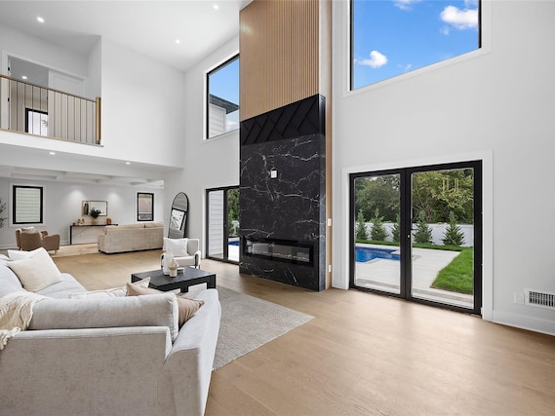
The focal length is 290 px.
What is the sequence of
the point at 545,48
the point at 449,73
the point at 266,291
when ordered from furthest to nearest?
the point at 266,291 → the point at 449,73 → the point at 545,48

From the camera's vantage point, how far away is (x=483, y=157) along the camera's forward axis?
136 inches

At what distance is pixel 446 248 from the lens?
382cm

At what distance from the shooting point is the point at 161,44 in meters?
6.80

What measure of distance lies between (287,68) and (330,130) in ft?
4.28

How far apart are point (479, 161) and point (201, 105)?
627cm

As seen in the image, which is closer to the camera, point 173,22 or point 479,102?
point 479,102

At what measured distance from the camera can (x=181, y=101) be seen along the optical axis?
8.00 metres

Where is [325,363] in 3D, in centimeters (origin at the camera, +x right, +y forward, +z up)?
(39, 242, -129)

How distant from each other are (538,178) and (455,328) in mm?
1792

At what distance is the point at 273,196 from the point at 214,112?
363cm

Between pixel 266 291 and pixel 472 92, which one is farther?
pixel 266 291

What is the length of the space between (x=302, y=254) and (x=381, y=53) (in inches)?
132

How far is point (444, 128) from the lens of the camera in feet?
12.2

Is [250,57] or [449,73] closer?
[449,73]

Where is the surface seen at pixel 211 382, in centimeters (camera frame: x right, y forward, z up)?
(-50, 213, -130)

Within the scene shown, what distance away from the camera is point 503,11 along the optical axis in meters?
3.35

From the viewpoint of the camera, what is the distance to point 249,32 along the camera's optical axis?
557cm

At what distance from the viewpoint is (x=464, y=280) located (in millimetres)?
3748

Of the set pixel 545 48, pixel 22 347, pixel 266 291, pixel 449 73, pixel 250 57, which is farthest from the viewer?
pixel 250 57

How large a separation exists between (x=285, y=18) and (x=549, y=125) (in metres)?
4.04

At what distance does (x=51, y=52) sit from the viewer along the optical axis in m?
6.85

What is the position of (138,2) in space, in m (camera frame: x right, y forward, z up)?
(-2.70, 5.46, 3.97)
